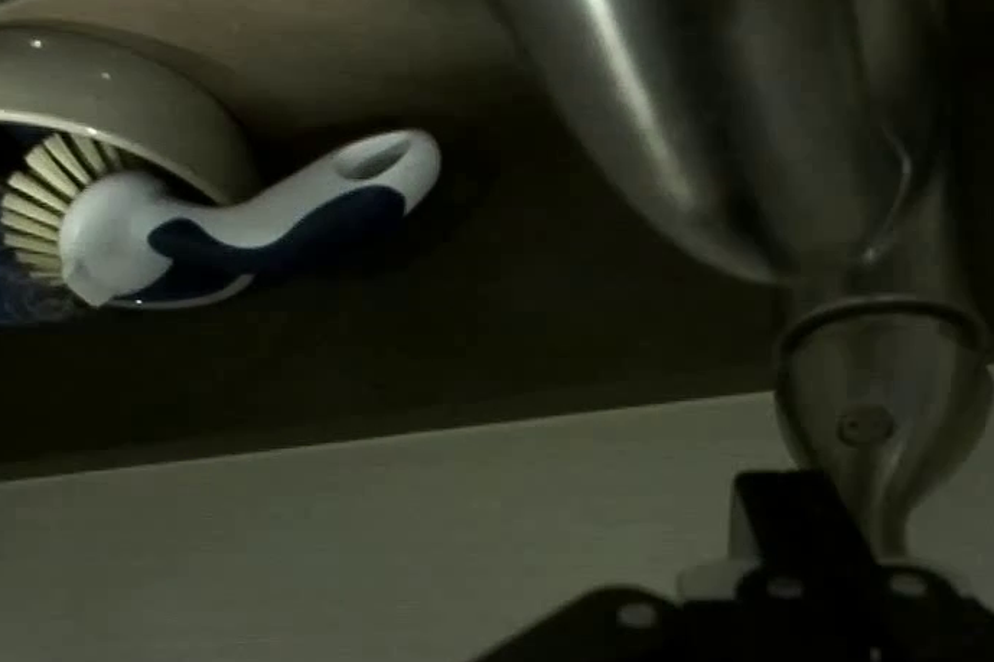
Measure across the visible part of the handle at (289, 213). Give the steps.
Actual size: about 10.4 cm
Edge pixels: (160, 254), (438, 168)
Size in the image = sqrt((438 - 160)^2 + (254 - 168)^2) = 291 px
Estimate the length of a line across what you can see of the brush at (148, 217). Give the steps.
Actual size: about 13.9 cm
Edge pixels: (2, 219), (403, 216)
Size in the image = sqrt((403 - 2)^2 + (219 - 216)^2) = 401 px
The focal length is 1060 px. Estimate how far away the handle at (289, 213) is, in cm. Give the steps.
Depth = focal length * actual size / size in the image = 1060 * 10.4 / 291 = 37.9 cm
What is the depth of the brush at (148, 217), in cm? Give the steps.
Depth = focal length * actual size / size in the image = 1060 * 13.9 / 401 = 36.7 cm
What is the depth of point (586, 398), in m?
0.384
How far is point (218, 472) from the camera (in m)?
0.450
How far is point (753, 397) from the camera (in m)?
0.370
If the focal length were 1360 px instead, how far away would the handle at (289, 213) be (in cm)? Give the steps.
Depth = focal length * actual size / size in the image = 1360 * 10.4 / 291 = 48.6 cm
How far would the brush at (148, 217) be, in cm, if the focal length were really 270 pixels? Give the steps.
Depth = focal length * actual size / size in the image = 270 * 13.9 / 401 = 9.4 cm
